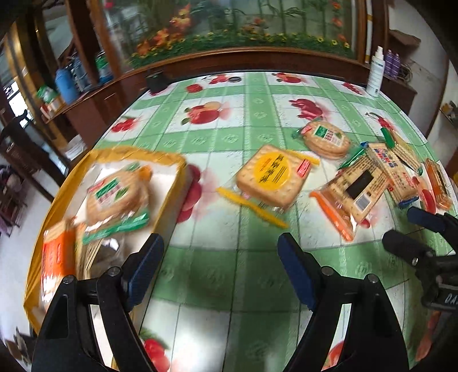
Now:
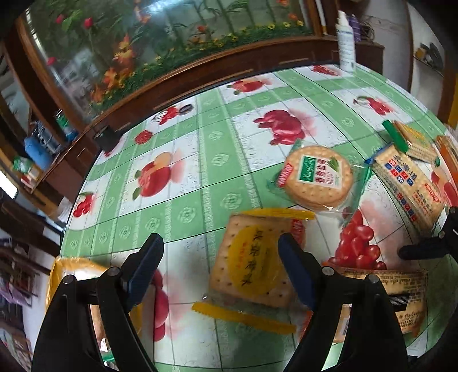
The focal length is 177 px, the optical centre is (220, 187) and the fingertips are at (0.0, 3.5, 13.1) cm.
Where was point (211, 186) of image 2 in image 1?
[252, 127]
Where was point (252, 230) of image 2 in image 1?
[277, 154]
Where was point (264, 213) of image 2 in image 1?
[286, 150]
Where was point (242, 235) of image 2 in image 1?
[269, 154]
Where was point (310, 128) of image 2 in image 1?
[328, 117]
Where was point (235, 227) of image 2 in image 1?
[265, 150]
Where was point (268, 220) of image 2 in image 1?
[288, 153]
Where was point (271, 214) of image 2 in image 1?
[291, 152]
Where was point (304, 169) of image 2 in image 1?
[318, 131]
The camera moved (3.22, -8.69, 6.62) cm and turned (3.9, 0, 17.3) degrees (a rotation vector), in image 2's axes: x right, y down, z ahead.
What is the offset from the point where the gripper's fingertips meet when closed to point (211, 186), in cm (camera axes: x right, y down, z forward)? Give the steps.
Match in image 1: (252, 127)
Lens distortion: too large to triangulate
Estimated depth ≈ 20.6 cm
Right of the camera = (x - centre x) × depth / focal length = (211 - 220) × 20.6 / 177 = -1.0 cm
Down from the camera = (y - centre y) × depth / focal length = (186 - 187) × 20.6 / 177 = -0.1 cm
From the fingertips = (right, down, depth) - fingertips = (-1.0, -0.1, 20.6) - (0.0, 3.5, 13.1) = (-1.0, -3.6, 7.5) cm
Between the fingers? no
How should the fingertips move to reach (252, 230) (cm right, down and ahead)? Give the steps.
Match in image 1: (277, 154)
Lens distortion: too large to triangulate
Estimated depth ≈ 13.6 cm
Right of the camera ≈ 2.6 cm
Down from the camera ≈ 3.4 cm
From the fingertips = (right, down, depth) - fingertips = (2.6, 3.4, 13.6) - (0.0, 3.5, 13.1) = (2.6, -0.1, 0.5) cm
Between the fingers? maybe
